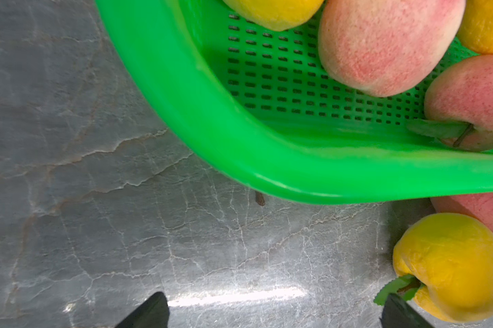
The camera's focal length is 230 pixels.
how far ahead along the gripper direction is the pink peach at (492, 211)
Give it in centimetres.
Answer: About 8.5 centimetres.
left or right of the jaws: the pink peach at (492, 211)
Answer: Right, as far as I can tell.
